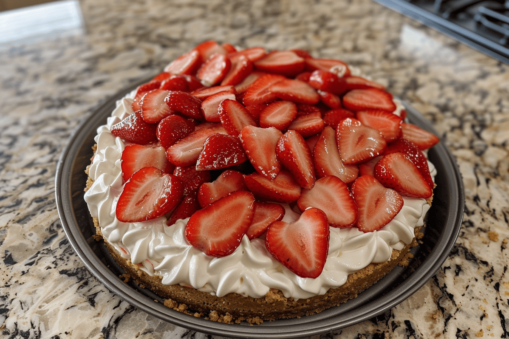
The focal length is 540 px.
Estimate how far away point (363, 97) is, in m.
0.440
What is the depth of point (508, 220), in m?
0.423
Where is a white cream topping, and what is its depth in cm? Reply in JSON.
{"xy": [247, 255], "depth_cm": 32.9}
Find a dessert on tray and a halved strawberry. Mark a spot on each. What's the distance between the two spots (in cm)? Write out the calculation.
Dessert on tray: at (258, 184), depth ≈ 34.8 cm
Halved strawberry: at (301, 243), depth ≈ 32.9 cm
Gap in the image plane ≈ 4.4 cm
Depth gap = 34.8 − 32.9 = 1.9 cm
Straight-line distance = √(gap in the image plane² + depth gap²) = √(4.4² + 1.9²) = 4.8 cm
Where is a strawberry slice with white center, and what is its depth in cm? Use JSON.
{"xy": [221, 224], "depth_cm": 33.4}
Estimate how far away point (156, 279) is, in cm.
34.1
